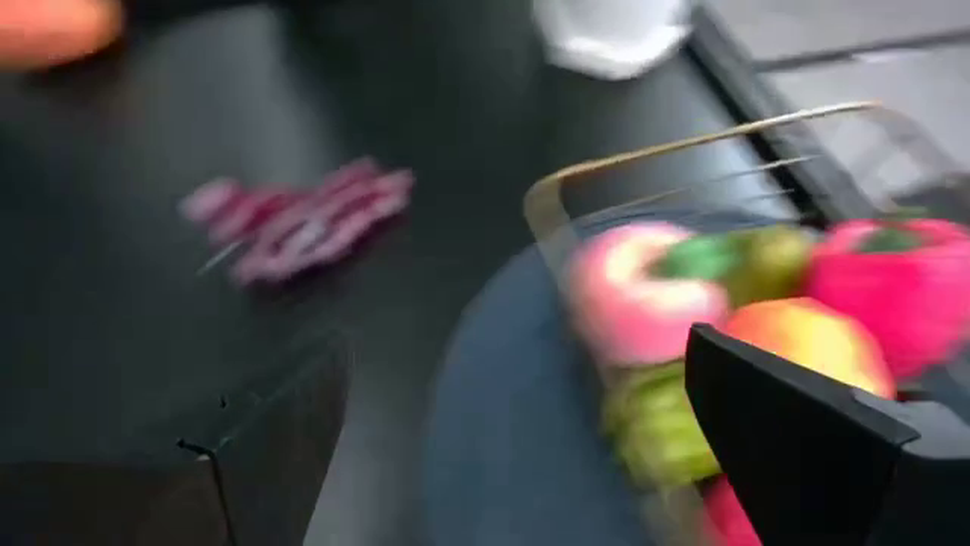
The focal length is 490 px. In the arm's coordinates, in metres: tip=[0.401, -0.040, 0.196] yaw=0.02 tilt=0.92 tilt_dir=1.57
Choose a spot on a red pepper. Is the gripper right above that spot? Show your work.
Red pepper: pixel (890, 266)
Going straight down, the gripper lands at: (488, 489)
Offset right in the image ≈ 0.180 m
Offset up in the image ≈ 0.078 m
Image right, in the arm's axes = (cos(yaw), sin(yaw)) = (cos(0.02), sin(0.02)) = (1.000, 0.020)
Image up, in the arm's axes = (-sin(yaw), cos(yaw)) = (-0.020, 1.000)
Move = offset right * image right + offset up * image up = 0.180 * (1.000, 0.020) + 0.078 * (-0.020, 1.000) = (0.178, 0.082) m
Goal = tip + move = (0.401, -0.040) + (0.178, 0.082) = (0.579, 0.042) m
Length of the move = sqrt(0.178^2 + 0.082^2) = 0.196 m
Lined up (within 0.02 m)? 0.196 >= 0.02, so no
